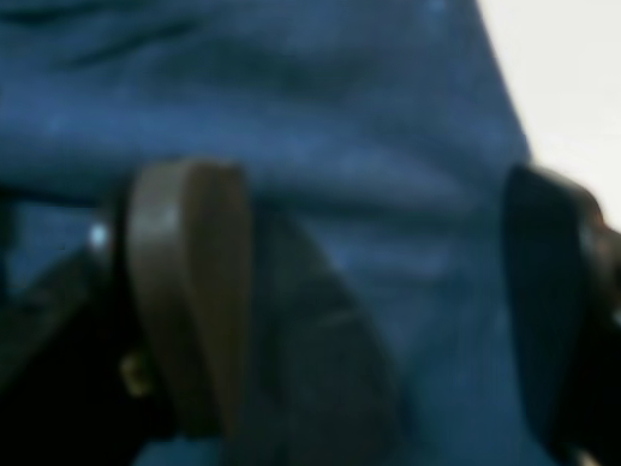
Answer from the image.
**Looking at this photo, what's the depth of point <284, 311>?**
Looks like 4.4 inches.

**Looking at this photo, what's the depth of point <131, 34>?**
Looks like 5.0 inches.

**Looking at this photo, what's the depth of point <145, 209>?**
Looks like 3.3 inches.

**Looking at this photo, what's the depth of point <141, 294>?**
Looks like 3.3 inches.

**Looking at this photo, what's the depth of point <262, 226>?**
Looks like 4.5 inches.

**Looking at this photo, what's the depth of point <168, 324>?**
Looks like 3.4 inches.

